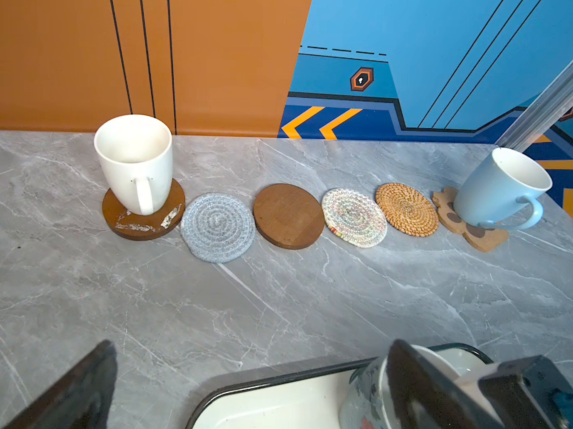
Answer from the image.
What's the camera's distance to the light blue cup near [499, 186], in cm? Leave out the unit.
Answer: 44.7
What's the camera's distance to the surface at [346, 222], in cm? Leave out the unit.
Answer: 44.9
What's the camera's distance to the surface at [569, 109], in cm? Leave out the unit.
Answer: 66.3
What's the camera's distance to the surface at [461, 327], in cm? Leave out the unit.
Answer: 40.1
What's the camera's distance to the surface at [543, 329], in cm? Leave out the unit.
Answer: 43.4
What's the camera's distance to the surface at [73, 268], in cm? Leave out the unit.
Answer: 30.6
